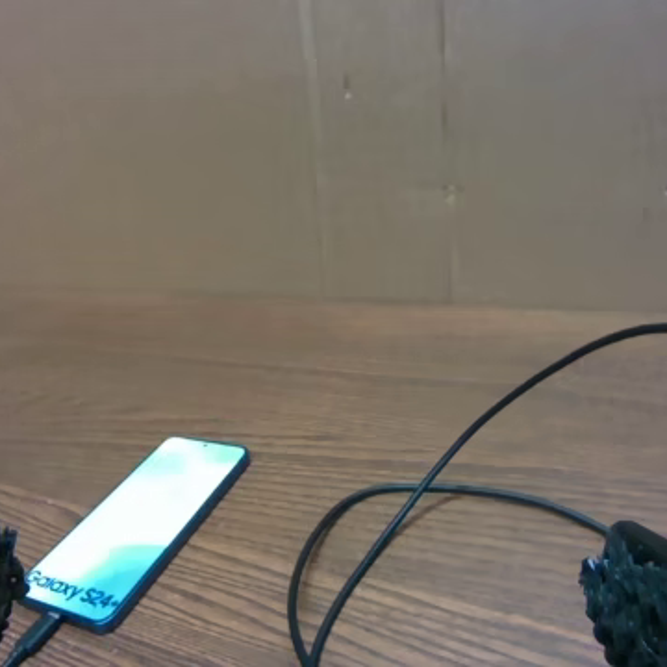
Lining my fingers up with the slim smartphone at (104, 564) takes a sideways move of 122 mm left.
To be aimed dead at the slim smartphone at (104, 564), I should move in my camera view down.
Only counting the approach direction, the slim smartphone at (104, 564) is forward of the fingertip plane by 189 mm.
